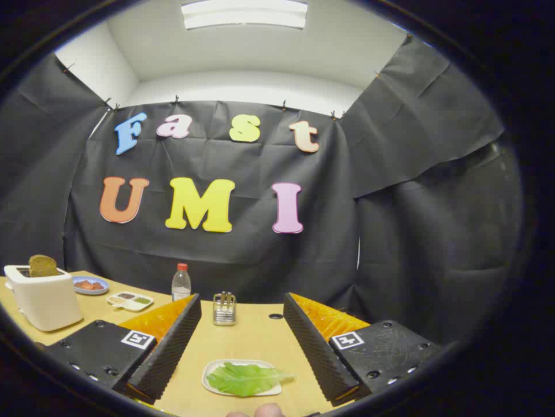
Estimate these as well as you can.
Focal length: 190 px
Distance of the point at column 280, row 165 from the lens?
About 41.4 inches.
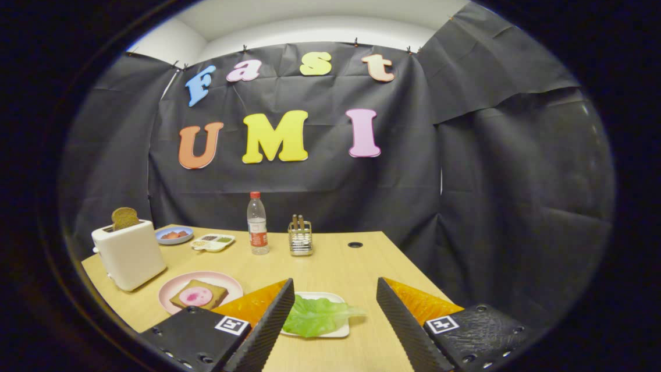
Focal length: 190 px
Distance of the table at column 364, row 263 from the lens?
About 19.1 inches.
